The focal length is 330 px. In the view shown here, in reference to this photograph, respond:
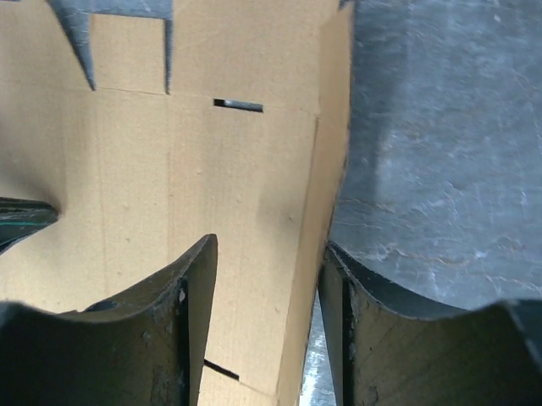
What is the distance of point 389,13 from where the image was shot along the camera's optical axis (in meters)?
0.15

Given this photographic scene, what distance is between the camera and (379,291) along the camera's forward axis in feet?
0.28

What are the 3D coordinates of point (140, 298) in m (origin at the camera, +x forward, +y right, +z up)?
(0.083, -0.032, -0.024)

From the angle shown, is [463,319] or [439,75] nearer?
[463,319]

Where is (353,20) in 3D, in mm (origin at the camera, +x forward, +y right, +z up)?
(159, 41, 89)

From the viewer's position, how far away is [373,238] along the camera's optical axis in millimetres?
189

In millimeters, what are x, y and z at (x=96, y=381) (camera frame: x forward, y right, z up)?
(53, -28, -29)

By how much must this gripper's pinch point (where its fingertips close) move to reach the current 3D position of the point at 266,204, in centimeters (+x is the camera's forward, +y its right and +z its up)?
(4.4, 0.0, 1.8)

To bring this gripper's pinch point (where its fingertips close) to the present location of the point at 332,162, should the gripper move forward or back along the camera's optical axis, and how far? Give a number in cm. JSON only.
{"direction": "forward", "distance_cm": 2.8}

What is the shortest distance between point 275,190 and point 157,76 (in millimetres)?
93

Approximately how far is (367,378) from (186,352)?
51mm

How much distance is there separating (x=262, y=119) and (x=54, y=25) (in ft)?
0.44

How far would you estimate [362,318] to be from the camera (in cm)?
7.7

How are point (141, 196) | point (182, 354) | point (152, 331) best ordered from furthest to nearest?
point (141, 196) → point (182, 354) → point (152, 331)

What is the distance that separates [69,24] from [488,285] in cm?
28.0

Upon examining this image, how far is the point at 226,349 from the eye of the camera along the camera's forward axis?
22.7 cm

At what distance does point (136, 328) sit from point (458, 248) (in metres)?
0.18

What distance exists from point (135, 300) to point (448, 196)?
161 mm

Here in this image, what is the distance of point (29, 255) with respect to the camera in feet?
0.80

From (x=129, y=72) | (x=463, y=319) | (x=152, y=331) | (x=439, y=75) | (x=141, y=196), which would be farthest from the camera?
(x=141, y=196)

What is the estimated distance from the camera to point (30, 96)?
20.5cm

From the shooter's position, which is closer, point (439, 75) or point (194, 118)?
point (439, 75)

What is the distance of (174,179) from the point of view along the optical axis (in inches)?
7.93

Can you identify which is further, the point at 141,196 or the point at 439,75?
the point at 141,196

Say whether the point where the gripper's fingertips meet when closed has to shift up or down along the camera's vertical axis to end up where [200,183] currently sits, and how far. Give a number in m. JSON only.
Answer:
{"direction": "up", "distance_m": 0.030}

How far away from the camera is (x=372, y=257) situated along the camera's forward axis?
193mm

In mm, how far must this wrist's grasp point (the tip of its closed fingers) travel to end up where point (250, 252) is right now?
56
